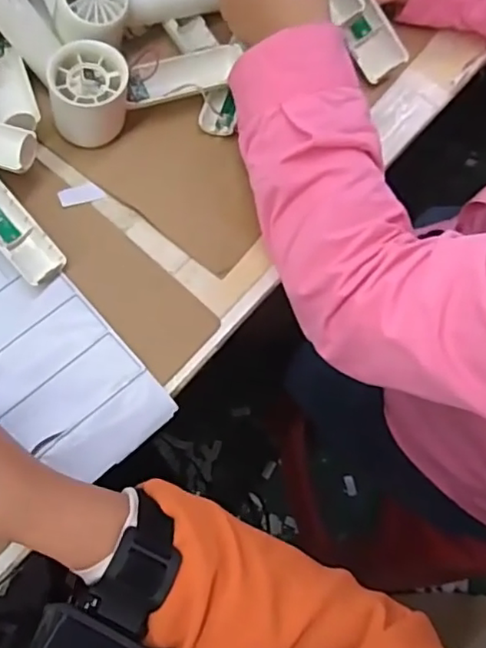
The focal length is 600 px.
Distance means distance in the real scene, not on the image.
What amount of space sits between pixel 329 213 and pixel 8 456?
0.253m

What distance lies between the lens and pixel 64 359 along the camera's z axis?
0.400 meters

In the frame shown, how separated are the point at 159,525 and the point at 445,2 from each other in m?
0.469

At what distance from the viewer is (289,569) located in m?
0.343

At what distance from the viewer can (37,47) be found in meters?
0.446

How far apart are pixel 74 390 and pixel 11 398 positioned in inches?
1.71

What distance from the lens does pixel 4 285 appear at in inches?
16.01

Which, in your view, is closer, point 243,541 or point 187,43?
point 243,541

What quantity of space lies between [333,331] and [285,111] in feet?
0.498

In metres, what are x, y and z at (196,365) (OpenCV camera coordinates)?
(-0.037, 0.030, 0.424)

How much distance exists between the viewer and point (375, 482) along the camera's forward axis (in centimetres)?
114.9

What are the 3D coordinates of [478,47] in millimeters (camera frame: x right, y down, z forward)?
(192, -235, 564)

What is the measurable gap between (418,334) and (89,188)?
0.844ft

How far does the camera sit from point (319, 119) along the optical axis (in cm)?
41.7

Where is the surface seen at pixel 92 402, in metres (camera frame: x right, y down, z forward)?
(-0.105, 0.054, 0.393)

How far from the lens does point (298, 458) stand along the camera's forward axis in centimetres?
100.4

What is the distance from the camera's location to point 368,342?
392 millimetres

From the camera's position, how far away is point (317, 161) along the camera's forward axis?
1.333 feet

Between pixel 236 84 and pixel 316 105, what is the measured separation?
66mm
